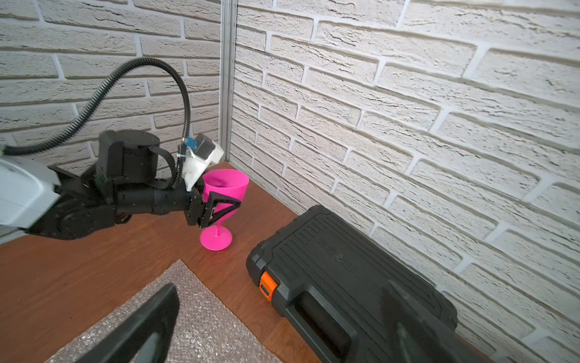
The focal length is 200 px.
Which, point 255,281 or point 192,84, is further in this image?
point 192,84

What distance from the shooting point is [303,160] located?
2.074 ft

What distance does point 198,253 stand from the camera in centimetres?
48.8

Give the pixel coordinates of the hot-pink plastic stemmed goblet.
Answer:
(226, 185)

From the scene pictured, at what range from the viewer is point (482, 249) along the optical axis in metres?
0.397

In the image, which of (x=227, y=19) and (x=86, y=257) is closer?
(x=86, y=257)

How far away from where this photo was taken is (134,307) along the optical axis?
379 mm

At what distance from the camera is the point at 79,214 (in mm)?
261

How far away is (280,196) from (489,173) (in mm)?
543

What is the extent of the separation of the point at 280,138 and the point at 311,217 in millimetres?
265

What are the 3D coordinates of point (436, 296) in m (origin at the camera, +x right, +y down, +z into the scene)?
(0.329, 0.231, 0.425)

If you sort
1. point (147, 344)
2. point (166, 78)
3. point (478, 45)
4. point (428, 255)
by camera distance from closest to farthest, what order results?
point (147, 344)
point (478, 45)
point (428, 255)
point (166, 78)

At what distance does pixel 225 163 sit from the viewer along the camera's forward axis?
0.863m

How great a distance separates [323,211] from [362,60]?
0.360 meters

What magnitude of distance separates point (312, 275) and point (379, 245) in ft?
0.774

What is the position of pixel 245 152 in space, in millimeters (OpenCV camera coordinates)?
(-136, -98, 809)

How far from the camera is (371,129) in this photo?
47.4cm

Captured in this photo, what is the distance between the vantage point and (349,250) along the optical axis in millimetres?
479
